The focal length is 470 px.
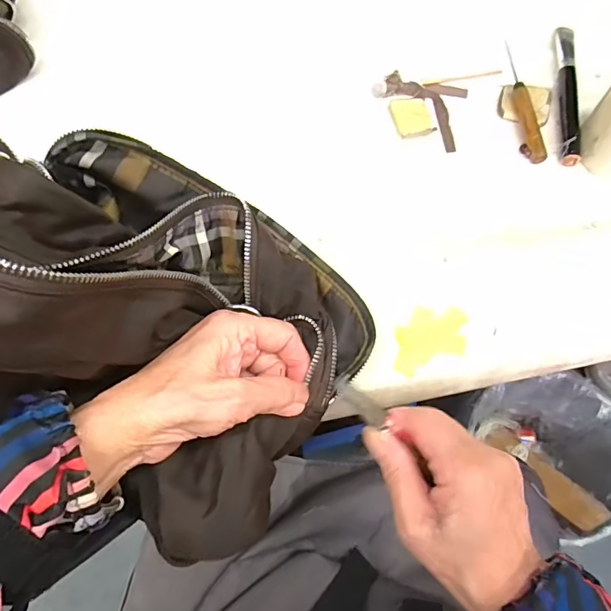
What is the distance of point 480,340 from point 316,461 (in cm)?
24.0

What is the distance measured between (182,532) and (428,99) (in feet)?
1.181

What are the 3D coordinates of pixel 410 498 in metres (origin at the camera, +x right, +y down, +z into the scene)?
(0.054, 0.100, 0.247)

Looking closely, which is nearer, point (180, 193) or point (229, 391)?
point (229, 391)

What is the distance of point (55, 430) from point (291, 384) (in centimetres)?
11.2

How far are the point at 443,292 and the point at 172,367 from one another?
0.188m

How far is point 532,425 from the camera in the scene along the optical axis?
2.624ft

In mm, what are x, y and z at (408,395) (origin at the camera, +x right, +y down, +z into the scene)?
(67, 58, 305)

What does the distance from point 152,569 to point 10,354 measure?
264mm

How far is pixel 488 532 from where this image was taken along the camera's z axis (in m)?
0.226

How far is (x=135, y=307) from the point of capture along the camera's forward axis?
0.727ft

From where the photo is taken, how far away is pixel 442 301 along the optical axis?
321 millimetres

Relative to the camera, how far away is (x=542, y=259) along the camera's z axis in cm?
32.4

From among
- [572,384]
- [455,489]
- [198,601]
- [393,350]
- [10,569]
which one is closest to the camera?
[10,569]

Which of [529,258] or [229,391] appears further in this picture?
[529,258]

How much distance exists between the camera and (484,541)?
0.226m

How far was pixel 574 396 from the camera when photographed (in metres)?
0.710

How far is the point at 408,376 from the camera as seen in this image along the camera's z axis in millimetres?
301

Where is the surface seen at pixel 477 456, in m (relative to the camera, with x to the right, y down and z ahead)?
(0.087, 0.077, 0.240)

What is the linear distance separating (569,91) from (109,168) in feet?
1.172

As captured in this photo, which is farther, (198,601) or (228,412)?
(198,601)

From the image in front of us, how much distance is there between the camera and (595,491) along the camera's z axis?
673 mm

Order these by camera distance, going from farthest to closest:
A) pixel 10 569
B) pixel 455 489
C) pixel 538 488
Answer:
pixel 538 488 → pixel 455 489 → pixel 10 569
